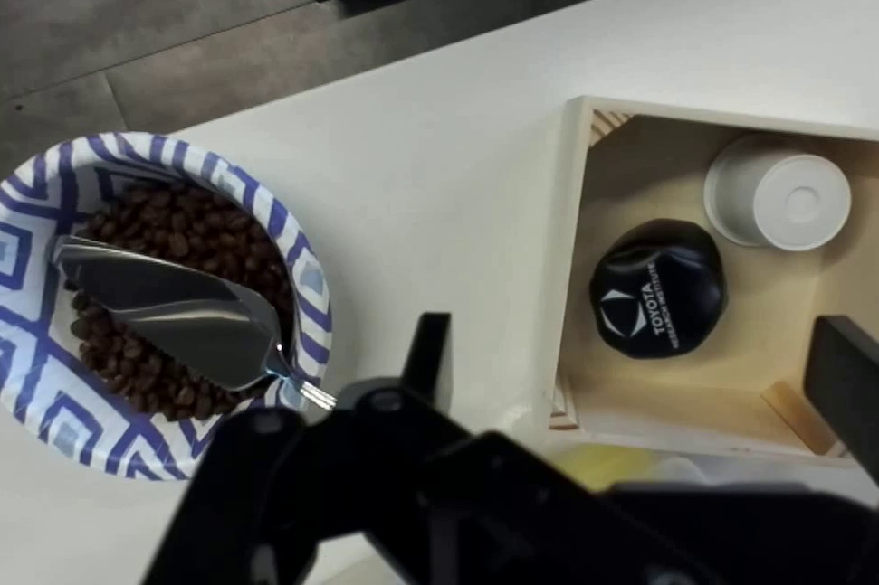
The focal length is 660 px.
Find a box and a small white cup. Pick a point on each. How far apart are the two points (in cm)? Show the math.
Box: at (710, 401), depth ≈ 31.0 cm
Small white cup: at (778, 199), depth ≈ 25.4 cm
Difference across the image ≈ 8.9 cm
Depth difference = 31.0 − 25.4 = 5.6 cm
Total distance = √(difference across the image² + depth difference²) = √(8.9² + 5.6²) = 10.5 cm
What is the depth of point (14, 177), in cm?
26.2
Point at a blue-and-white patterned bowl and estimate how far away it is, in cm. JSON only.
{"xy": [138, 446], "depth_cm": 29.5}
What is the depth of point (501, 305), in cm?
31.5
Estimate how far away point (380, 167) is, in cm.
30.0
